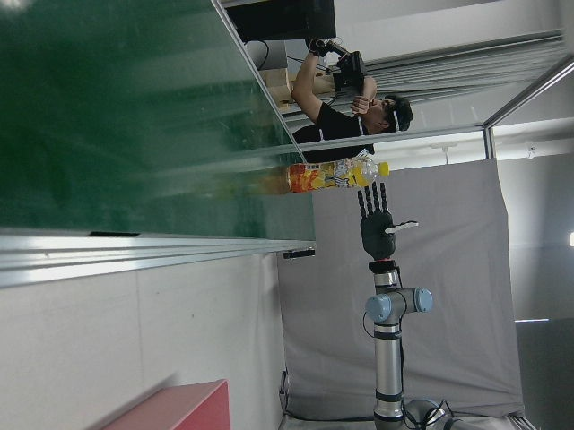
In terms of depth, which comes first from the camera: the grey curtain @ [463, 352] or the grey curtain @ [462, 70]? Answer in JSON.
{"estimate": "grey curtain @ [463, 352]"}
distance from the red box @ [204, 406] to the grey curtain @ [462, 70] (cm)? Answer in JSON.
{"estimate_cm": 282.4}
